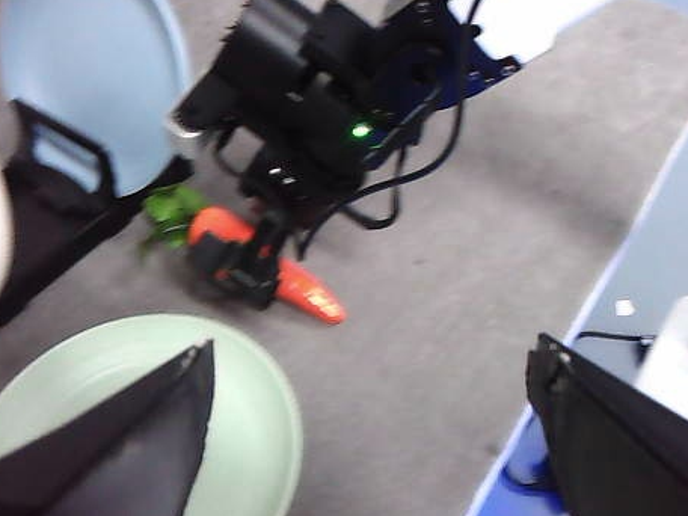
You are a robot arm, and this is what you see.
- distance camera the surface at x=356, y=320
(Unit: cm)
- It's about 53.1 centimetres away.
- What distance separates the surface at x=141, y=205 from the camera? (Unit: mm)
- I'd estimate 590 millimetres.
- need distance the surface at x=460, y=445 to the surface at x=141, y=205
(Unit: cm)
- My estimate is 32.7 centimetres.
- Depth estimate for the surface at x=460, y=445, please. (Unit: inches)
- Looks like 18.5 inches.
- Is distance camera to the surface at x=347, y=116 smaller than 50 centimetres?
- yes
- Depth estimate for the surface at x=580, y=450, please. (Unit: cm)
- The surface at x=580, y=450 sits about 10.8 centimetres away.
